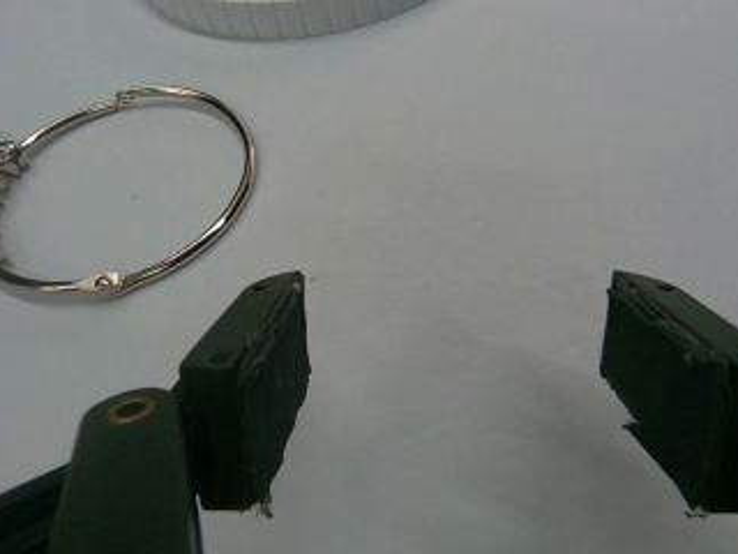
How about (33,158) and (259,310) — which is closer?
(259,310)

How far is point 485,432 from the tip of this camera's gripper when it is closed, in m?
0.032

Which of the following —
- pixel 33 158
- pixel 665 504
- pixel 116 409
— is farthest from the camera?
pixel 33 158

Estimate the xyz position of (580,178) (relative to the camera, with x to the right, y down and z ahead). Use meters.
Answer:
(0.065, -0.030, 0.150)

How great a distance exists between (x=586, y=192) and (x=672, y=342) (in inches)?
3.41

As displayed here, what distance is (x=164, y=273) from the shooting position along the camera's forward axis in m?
0.150

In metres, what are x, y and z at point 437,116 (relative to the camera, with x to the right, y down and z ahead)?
(0.024, -0.055, 0.171)

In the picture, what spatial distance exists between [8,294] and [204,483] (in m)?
0.124

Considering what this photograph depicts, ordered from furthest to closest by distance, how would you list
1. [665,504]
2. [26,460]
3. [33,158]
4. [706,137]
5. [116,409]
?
[33,158] → [706,137] → [26,460] → [665,504] → [116,409]

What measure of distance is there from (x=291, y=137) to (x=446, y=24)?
0.081 metres

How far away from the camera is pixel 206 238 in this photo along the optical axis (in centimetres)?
15.4

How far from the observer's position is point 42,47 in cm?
22.1

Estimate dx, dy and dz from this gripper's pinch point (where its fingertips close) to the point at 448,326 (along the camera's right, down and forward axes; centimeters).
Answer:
(0.2, 0.7, 2.0)

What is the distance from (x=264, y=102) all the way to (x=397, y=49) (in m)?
0.055

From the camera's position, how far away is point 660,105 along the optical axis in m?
0.161

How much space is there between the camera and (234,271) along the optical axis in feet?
0.488

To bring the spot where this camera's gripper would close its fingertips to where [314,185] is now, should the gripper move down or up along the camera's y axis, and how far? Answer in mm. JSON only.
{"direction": "up", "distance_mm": 35}

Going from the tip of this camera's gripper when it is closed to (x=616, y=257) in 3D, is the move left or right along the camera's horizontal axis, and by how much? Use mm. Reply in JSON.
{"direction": "right", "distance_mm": 51}

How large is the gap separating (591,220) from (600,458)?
6.7 centimetres

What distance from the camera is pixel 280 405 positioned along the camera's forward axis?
78mm

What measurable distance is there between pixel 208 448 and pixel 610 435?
0.090 meters

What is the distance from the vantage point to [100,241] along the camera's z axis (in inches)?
6.35

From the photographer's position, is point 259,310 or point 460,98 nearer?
point 259,310

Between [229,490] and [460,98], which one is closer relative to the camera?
[229,490]

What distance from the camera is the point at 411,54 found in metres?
0.190

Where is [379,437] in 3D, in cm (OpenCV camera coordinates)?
(0.3, 3.8, 11.9)

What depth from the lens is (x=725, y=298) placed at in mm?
124
